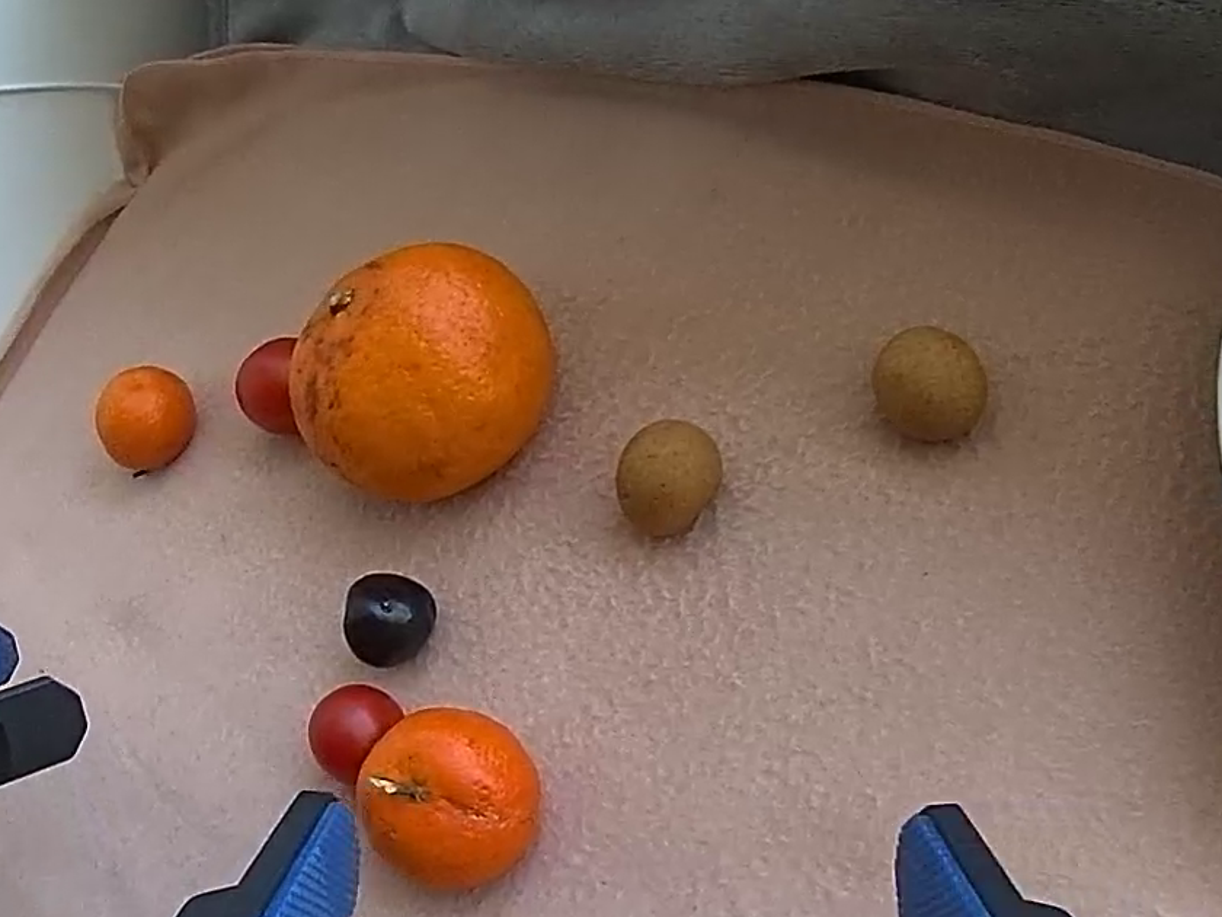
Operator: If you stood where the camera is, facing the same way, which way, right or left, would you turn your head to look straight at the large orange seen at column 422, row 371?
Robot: left
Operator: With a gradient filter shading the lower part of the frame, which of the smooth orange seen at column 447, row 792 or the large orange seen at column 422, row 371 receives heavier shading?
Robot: the smooth orange
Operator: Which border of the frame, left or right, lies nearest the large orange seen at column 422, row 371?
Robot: left
